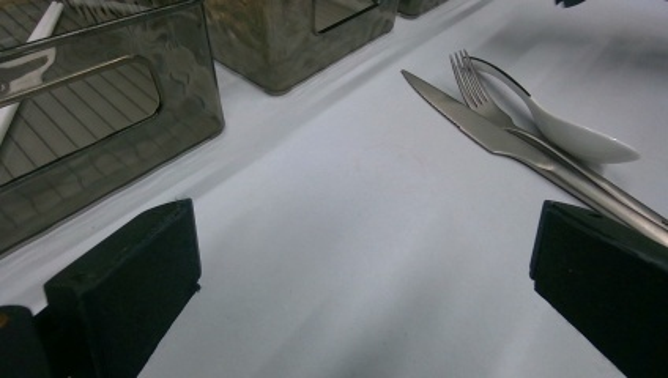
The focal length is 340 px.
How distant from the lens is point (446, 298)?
153 mm

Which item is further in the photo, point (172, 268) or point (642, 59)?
point (642, 59)

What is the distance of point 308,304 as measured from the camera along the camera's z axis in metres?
0.146

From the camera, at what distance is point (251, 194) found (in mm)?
181

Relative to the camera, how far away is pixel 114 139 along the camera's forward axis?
0.158 m

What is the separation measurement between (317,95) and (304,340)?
0.162 metres

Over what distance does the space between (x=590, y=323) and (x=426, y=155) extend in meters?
0.147

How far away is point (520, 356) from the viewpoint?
13.9 centimetres

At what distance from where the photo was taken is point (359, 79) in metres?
0.255

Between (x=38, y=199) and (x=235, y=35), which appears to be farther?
(x=235, y=35)

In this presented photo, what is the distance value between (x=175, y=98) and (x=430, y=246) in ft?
0.481

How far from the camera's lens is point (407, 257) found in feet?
0.539

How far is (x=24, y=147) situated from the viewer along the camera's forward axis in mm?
185

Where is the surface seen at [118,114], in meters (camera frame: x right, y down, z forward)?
(-0.131, -0.046, 0.207)

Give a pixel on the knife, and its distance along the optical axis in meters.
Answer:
(475,128), 0.225 meters

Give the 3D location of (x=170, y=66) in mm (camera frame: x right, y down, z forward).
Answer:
(-76, -57, 158)

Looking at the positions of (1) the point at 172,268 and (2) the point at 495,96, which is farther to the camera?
(2) the point at 495,96

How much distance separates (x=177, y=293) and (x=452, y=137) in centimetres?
19.3
